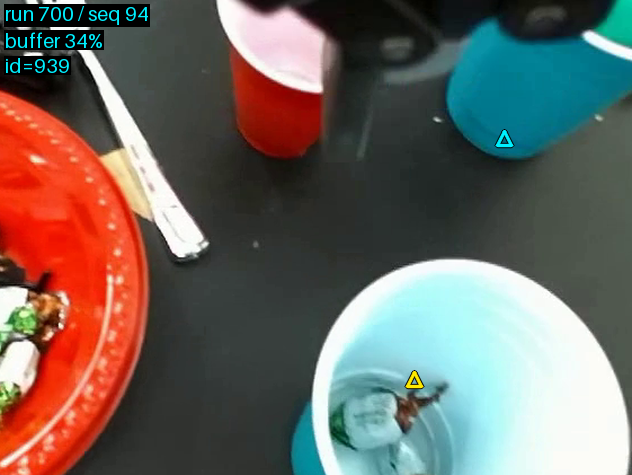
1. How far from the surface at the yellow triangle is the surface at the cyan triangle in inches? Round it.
5 inches.
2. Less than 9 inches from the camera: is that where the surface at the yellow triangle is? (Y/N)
N.
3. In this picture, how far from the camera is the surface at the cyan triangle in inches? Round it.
16 inches.
